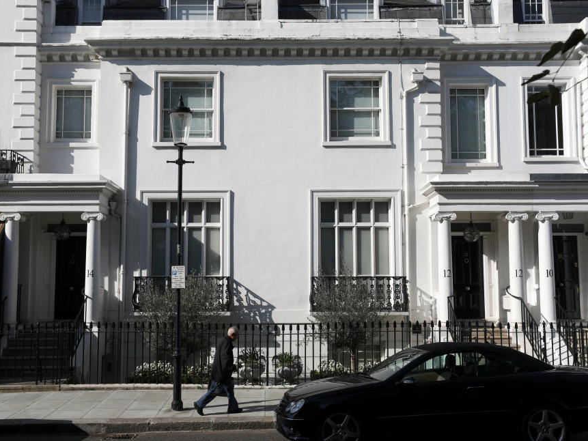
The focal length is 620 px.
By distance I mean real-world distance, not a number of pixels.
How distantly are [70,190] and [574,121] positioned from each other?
1406cm

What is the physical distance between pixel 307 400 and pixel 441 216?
8710mm

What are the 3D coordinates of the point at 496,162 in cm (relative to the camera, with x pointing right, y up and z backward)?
(575, 164, -1761)

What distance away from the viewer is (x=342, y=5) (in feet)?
61.2

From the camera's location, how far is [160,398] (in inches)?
479

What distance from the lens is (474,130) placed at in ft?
59.4

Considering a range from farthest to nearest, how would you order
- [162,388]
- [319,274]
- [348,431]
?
1. [319,274]
2. [162,388]
3. [348,431]

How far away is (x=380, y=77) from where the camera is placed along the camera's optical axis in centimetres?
1771

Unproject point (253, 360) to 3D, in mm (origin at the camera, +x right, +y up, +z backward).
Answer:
(-928, -3218, -14240)

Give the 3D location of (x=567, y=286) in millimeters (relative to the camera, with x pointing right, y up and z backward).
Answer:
(7968, -1918, -18002)

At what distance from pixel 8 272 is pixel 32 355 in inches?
89.2

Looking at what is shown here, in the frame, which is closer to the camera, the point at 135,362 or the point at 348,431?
the point at 348,431

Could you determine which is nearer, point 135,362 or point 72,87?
point 135,362

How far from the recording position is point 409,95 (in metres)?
17.5

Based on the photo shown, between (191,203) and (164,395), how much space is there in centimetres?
653

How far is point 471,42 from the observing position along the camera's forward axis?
694 inches

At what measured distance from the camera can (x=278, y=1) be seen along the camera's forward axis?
725 inches

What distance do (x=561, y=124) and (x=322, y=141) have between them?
7081mm

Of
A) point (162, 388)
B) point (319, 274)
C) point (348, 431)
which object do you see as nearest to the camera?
point (348, 431)

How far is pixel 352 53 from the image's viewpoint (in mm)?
17535

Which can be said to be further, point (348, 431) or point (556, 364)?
point (556, 364)

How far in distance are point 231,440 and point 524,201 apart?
10.4 m

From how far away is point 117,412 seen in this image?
10.9 meters
